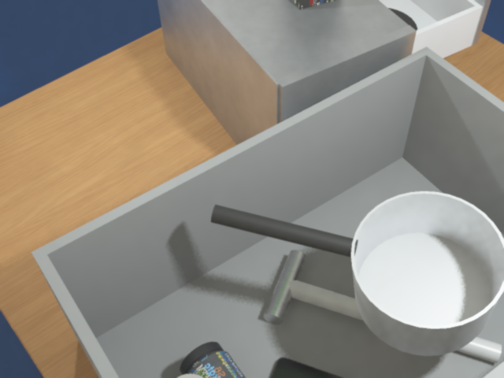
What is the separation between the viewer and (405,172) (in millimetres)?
1056

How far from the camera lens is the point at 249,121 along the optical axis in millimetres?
1004

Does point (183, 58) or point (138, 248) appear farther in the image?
point (183, 58)

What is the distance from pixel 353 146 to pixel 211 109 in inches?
12.12

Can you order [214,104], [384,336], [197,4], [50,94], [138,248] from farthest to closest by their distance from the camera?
[50,94] → [214,104] → [197,4] → [138,248] → [384,336]

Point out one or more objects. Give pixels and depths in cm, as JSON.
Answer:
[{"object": "pot", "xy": [410, 267], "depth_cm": 81.1}]

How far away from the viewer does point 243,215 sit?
29.65 inches

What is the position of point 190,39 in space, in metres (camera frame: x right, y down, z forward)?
(-0.103, -0.253, 1.093)

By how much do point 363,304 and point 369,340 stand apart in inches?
6.14

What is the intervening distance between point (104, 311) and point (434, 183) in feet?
1.798

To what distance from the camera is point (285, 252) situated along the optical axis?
0.964 m

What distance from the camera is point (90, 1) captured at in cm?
252.4

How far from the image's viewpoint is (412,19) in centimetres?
106.5

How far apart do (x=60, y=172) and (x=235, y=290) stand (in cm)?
37.6

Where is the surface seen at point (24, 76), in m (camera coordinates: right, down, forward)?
(-0.795, -0.393, 2.256)

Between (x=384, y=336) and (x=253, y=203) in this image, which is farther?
(x=253, y=203)

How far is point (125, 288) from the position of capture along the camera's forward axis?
848mm

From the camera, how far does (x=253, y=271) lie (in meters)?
0.945
